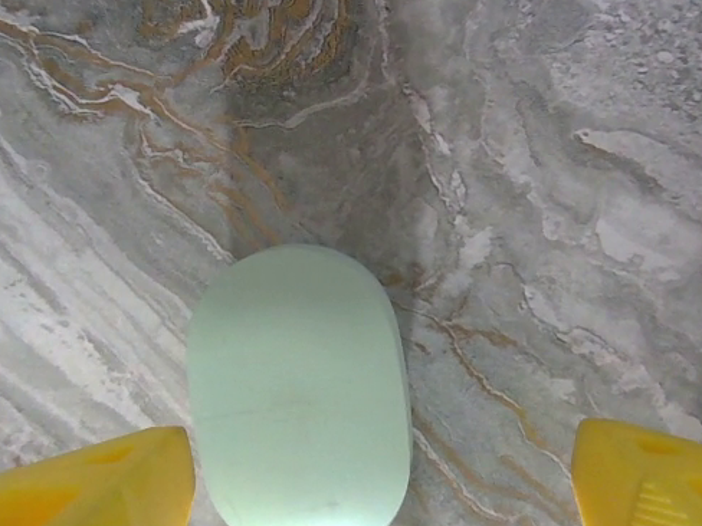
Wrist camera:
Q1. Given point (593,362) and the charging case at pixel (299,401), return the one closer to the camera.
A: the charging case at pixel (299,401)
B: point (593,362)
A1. A

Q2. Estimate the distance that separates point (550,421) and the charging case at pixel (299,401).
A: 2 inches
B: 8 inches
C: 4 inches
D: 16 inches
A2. A

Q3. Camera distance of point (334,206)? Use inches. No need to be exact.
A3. 5 inches

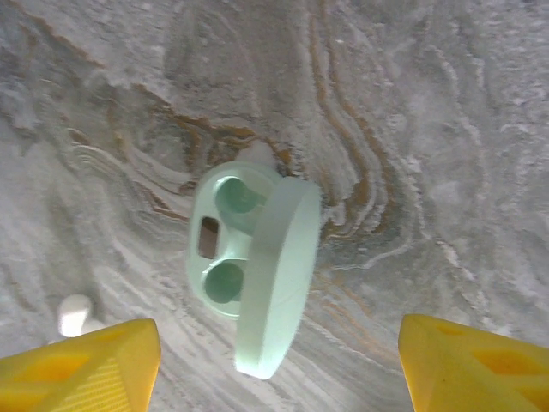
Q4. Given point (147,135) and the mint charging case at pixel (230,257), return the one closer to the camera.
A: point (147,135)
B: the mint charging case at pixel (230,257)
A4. B

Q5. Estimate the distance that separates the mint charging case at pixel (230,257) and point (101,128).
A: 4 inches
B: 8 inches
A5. A

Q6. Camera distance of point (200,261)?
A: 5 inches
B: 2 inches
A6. A

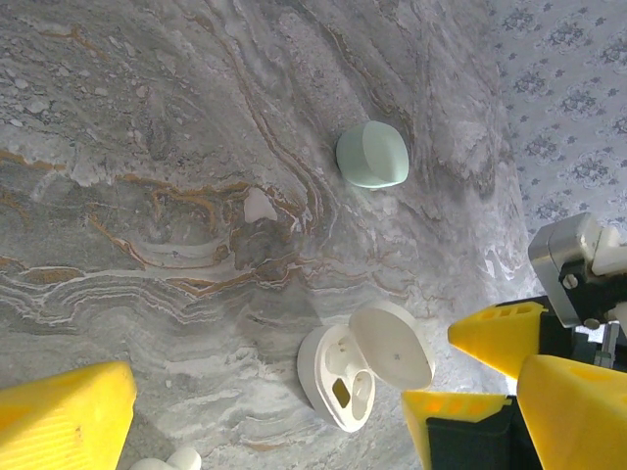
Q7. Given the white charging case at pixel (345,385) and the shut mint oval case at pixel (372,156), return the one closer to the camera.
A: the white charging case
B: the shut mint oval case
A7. A

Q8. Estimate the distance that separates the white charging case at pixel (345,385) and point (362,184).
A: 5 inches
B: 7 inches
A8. A

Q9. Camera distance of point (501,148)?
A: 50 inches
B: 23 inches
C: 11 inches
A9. B

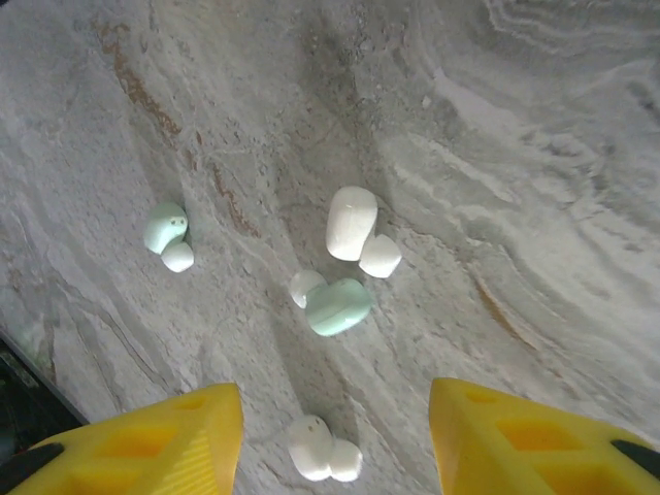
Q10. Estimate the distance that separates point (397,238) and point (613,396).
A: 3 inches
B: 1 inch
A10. A

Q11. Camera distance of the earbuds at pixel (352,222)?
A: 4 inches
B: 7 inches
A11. A

